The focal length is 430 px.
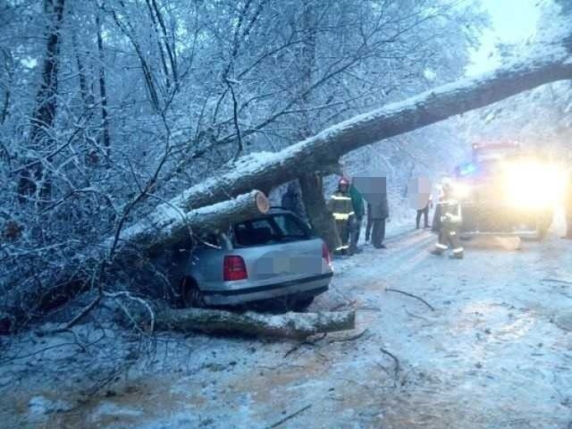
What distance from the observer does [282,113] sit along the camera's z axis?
7484 mm

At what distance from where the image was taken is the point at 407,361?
4.18m

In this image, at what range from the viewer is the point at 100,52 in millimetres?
7066

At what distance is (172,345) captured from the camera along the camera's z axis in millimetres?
4770

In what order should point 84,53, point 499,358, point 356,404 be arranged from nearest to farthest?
point 356,404 < point 499,358 < point 84,53

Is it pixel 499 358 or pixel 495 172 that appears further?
pixel 495 172

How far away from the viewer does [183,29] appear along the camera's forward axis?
7.75 m

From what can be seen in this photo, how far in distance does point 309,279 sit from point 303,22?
5085 mm

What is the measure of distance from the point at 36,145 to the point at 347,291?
468 cm

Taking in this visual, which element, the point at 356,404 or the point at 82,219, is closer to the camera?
the point at 356,404

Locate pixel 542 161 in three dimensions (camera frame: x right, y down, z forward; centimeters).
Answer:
(686, -142, 1149)

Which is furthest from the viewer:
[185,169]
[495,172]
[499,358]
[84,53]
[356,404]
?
[495,172]

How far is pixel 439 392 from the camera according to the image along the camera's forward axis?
356cm

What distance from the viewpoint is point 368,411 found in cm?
335

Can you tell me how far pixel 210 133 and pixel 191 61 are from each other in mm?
1400

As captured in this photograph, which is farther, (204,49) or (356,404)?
(204,49)

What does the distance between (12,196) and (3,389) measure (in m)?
1.81

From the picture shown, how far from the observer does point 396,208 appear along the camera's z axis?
19.6 meters

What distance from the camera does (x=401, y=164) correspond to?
16.8 meters

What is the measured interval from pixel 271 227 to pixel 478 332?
2.76 metres

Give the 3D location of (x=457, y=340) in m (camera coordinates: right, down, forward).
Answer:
(1.85, 1.35, 4.64)

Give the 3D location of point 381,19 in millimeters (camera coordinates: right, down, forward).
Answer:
(1773, -3638, 8023)

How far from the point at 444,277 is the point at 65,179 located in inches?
237
